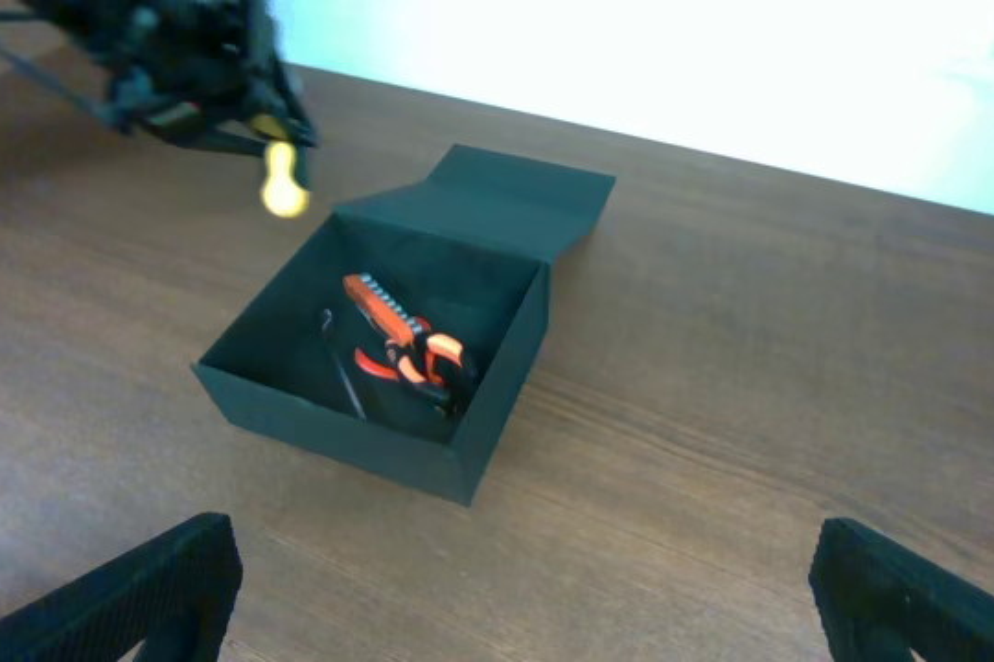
If the end effector travels 55 centimeters straight along where it's pointed, does it stop short of the pliers?
(A) Yes
(B) No
=> (B)
Is the pliers sitting left or right of the fingertips?
(A) right
(B) left
=> (B)
